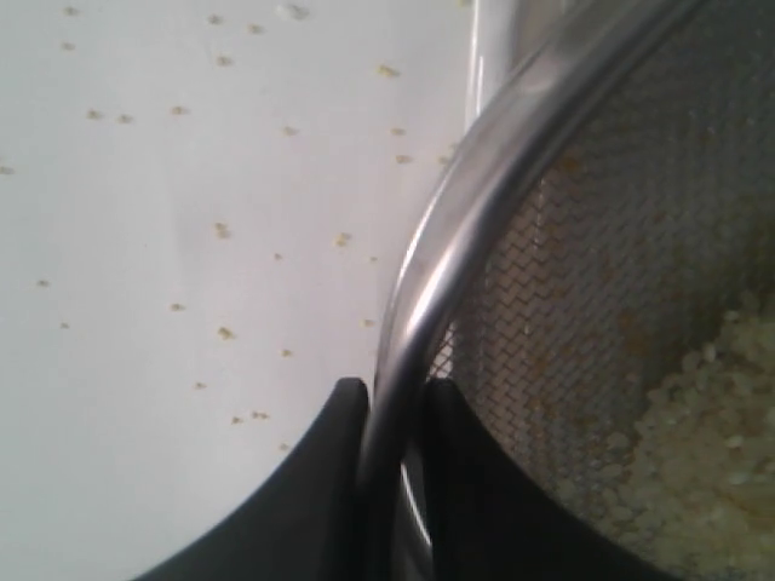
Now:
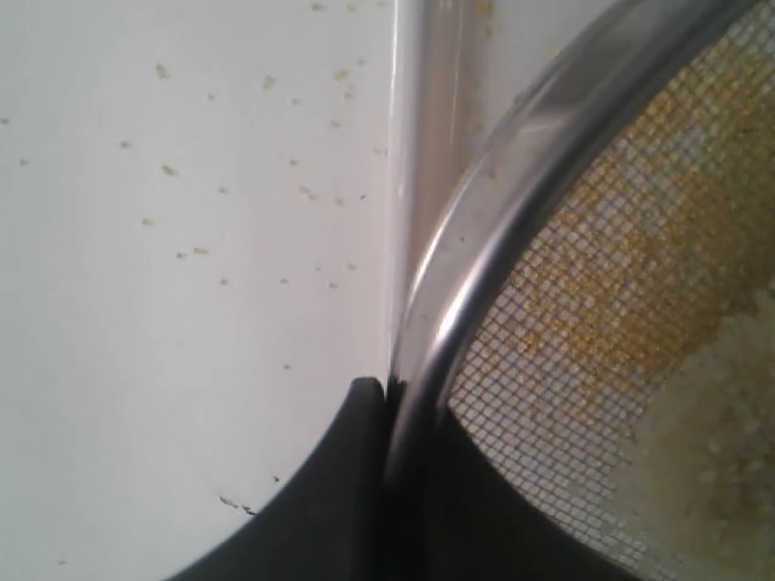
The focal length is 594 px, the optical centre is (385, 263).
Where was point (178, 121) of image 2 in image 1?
[237, 279]
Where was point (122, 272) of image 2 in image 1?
[174, 436]
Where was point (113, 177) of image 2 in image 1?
[162, 339]
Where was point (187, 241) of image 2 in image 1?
[246, 404]
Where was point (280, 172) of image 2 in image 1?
[354, 331]
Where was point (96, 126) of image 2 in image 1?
[143, 286]
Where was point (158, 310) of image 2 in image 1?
[213, 475]
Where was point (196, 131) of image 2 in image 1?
[258, 289]
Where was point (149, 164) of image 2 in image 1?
[203, 324]
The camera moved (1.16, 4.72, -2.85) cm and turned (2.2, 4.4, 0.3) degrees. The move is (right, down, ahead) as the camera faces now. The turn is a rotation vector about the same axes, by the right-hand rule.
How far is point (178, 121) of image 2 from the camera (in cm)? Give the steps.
In image 1: (237, 279)
Lens distortion: small
Without the rotation = (237, 279) rotated by (-2.2, -4.4, -0.3) degrees = (187, 303)
Shift in y = 303 − 121 = 182 px
Pixels from centre = 303 − 263 = 40 px
Depth = (focal length × move down − pixels from centre × move ahead) ÷ shift = (594 × 4.72 − 40 × (-2.85)) ÷ 182 = (2803.68 − (-114)) ÷ 182 = 2917.68 ÷ 182 = 16.0 cm
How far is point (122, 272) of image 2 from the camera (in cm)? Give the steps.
In image 1: (174, 436)
Lens distortion: small
Without the rotation = (174, 436) rotated by (-2.2, -4.4, -0.3) degrees = (119, 468)
Shift in y = 468 − 272 = 196 px
Pixels from centre = 468 − 263 = 205 px
Depth = (focal length × move down − pixels from centre × move ahead) ÷ shift = (594 × 4.72 − 205 × (-2.85)) ÷ 196 = (2803.68 − (-584.25)) ÷ 196 = 3387.93 ÷ 196 = 17.3 cm
